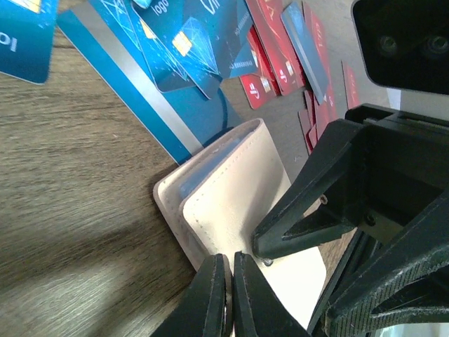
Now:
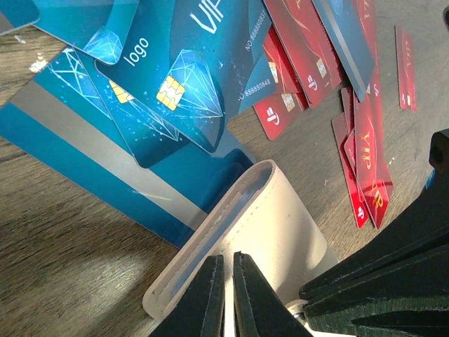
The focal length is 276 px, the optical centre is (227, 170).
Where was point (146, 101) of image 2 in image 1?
[165, 43]
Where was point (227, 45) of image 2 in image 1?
[222, 26]
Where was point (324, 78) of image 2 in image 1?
[291, 76]
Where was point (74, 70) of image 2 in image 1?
[116, 5]
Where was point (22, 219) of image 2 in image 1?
[69, 95]
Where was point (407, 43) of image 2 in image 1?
[351, 76]
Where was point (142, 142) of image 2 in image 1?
[160, 71]
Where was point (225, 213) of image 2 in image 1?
[220, 147]
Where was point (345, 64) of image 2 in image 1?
[307, 72]
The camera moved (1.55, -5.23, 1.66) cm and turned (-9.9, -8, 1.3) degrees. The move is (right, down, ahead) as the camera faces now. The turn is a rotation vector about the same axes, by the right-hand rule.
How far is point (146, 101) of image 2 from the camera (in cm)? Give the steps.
In image 1: (165, 43)
Lens distortion: small
With the camera's turn undone = (165, 43) rotated by (9.9, 8, -1.3) degrees = (197, -15)
Disparity in y = -15 - 101 = -116 px
Pixels from centre = -15 - 170 = -185 px
Depth = (focal length × move down - pixels from centre × move ahead) / disparity = (276 × (-5.23) - (-185) × 1.66) / (-116) = (-1443.48 - (-307.1)) / (-116) = -1136.38 / (-116) = 9.8 cm
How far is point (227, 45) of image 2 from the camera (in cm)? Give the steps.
In image 1: (222, 26)
Lens distortion: small
With the camera's turn undone = (222, 26) rotated by (9.9, 8, -1.3) degrees = (258, -43)
Disparity in y = -43 - 45 = -88 px
Pixels from centre = -43 - 170 = -213 px
Depth = (focal length × move down - pixels from centre × move ahead) / disparity = (276 × (-5.23) - (-213) × 1.66) / (-88) = (-1443.48 - (-353.58)) / (-88) = -1089.9 / (-88) = 12.4 cm
